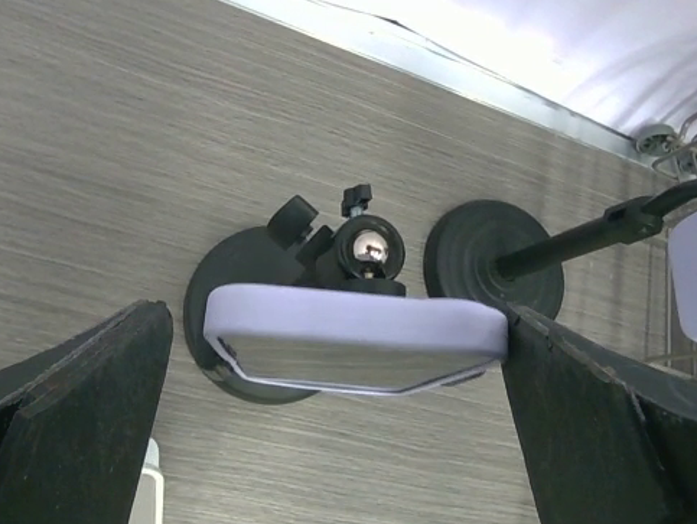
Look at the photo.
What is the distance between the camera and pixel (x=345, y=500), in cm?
Its depth is about 35.1 centimetres.
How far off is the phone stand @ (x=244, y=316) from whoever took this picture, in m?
Approximately 0.117 metres.
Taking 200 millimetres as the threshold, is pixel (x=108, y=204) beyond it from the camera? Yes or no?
Yes
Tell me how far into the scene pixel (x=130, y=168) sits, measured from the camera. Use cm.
About 35.8 centimetres.
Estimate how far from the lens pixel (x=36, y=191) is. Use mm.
Roughly 336 millimetres from the viewpoint.
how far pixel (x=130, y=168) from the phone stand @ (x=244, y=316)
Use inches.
Approximately 10.9 inches.
